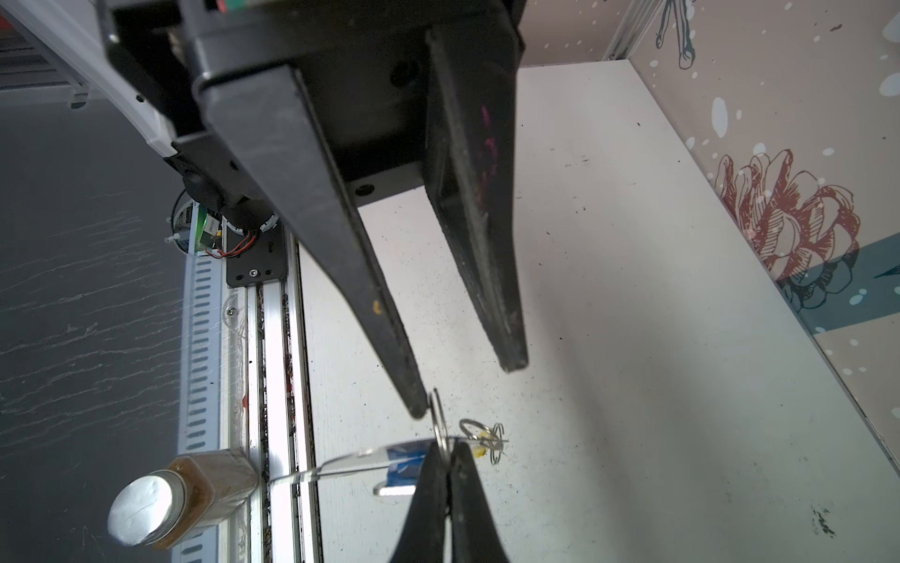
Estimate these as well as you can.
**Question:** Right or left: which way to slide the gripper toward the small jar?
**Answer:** Left, I think.

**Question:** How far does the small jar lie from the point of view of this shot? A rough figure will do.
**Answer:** Its depth is about 24 cm.

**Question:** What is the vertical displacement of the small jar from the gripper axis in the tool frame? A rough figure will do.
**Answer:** Nudge it 16 cm down.

